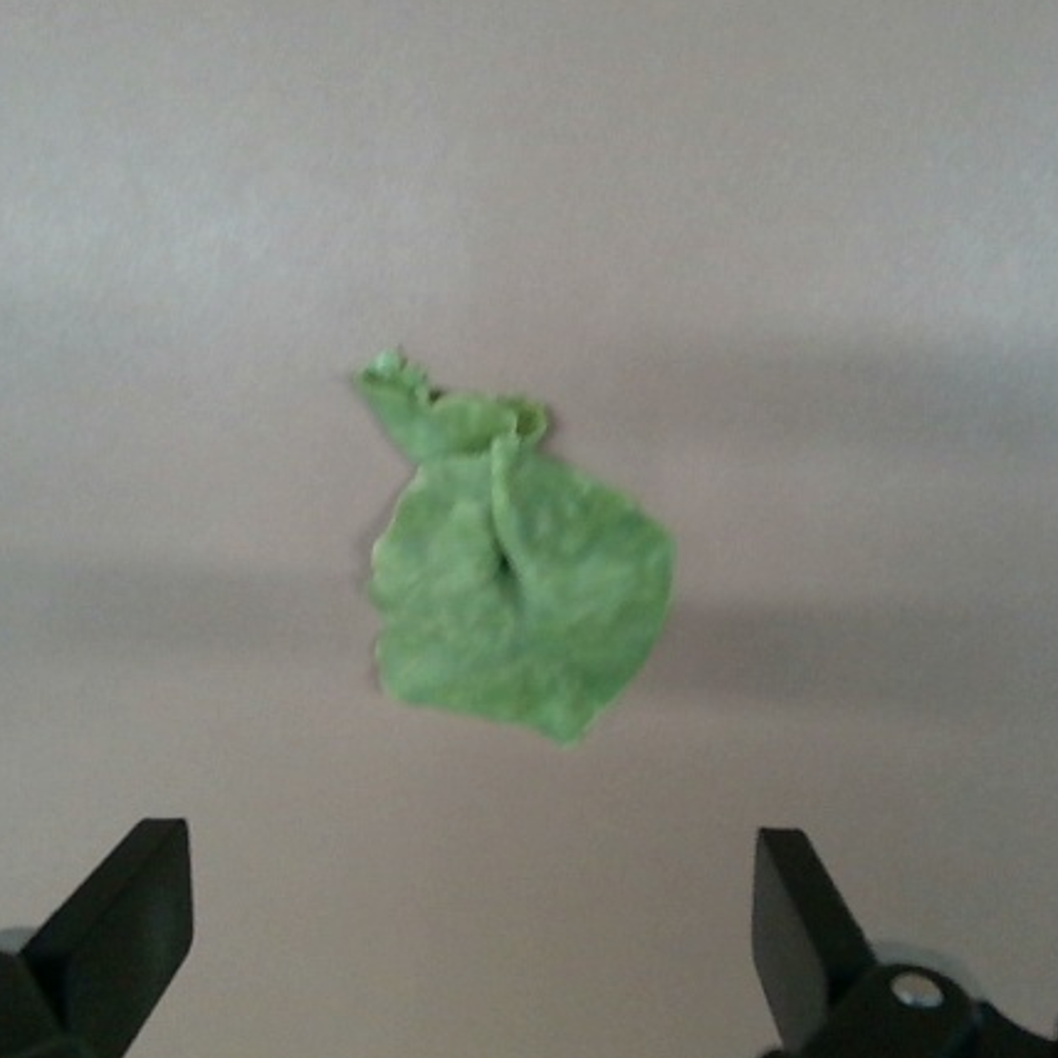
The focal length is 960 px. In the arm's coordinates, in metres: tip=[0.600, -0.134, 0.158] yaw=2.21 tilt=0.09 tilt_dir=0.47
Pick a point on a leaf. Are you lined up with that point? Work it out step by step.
Leaf: pixel (517, 589)
Where the gripper would land: (510, 616)
Error right in the image ~ 0.003 m
Error up in the image ~ 0.009 m
Image right, in the arm's axes = (cos(yaw), sin(yaw)) = (cos(2.21), sin(2.21)) = (-0.597, 0.803)
Image up, in the arm's axes = (-sin(yaw), cos(yaw)) = (-0.803, -0.597)
Move = error right * image right + error up * image up = 0.003 * (-0.597, 0.803) + 0.009 * (-0.803, -0.597) = (-0.009, -0.003) m
Goal = tip + move = (0.600, -0.134) + (-0.009, -0.003) = (0.591, -0.137) m
Distance to move = sqrt((-0.009)**2 + (-0.003)**2) = 0.009 m
Lined up (within 0.02 m)? 0.009 < 0.02, so yes
